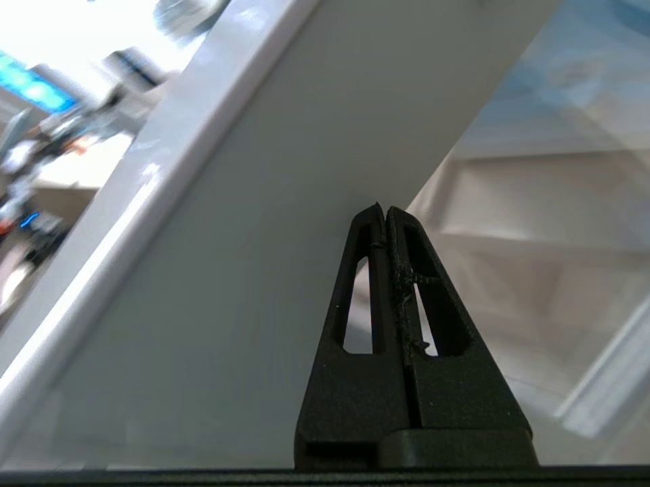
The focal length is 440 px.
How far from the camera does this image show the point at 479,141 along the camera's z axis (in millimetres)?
575

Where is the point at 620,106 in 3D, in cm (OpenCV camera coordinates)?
(32.2, -15.0, 45.6)

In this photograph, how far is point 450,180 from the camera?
2.082 feet

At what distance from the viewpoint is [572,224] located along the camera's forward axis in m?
0.492

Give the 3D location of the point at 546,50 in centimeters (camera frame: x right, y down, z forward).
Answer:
(28.8, -25.1, 54.9)

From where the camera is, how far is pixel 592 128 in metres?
0.468

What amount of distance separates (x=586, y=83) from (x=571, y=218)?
160 millimetres

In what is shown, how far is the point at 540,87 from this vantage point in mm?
537

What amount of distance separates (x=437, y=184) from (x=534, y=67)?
19.6 cm

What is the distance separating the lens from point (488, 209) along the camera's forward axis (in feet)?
1.907

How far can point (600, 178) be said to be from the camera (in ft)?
1.598

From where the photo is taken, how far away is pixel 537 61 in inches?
21.76

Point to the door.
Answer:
[293,224]

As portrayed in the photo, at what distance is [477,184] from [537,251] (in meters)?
0.142

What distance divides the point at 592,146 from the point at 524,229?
4.76 inches
